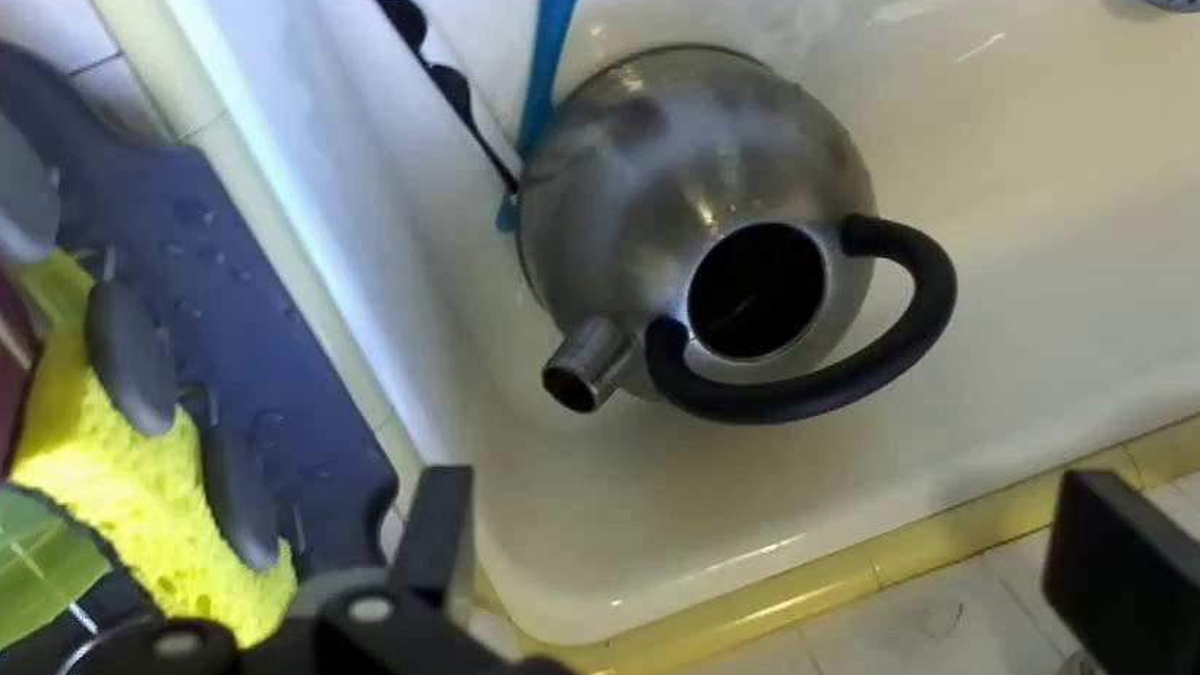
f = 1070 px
1. Which side edge of the image, left or right, would the yellow sponge reach first if pushed sideways along the shortest route out?
A. right B. left
B
2. After a pan to centre the yellow sponge that stops halfway, on which side of centre does the yellow sponge remain, right or left?
A. right B. left
B
3. In a re-render with exponential distance fog, which would show stronger contrast, the kettle or the yellow sponge?
A. the yellow sponge B. the kettle
A
4. Moving at the same steady speed straight from the camera, which could the gripper reach first, the kettle or the yellow sponge?
A. the kettle B. the yellow sponge
B
5. In pixel coordinates where y counts downward from the top row, which of the kettle or the yellow sponge has the smaller y value?
A. the yellow sponge B. the kettle
B
